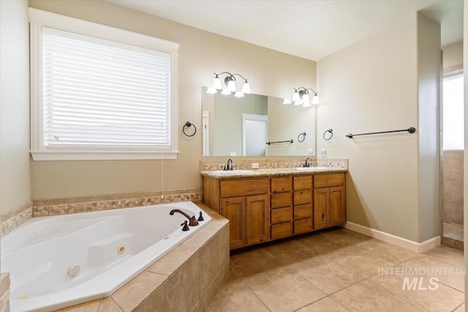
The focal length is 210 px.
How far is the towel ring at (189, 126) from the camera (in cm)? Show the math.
Endpoints: (189, 121), (189, 137)
True size ≈ 18.6 cm
Size in pixels = 137 - 121 = 16 px
Depth = focal length · true size / size in pixels = 210 · 18.6 / 16 = 244.1 cm
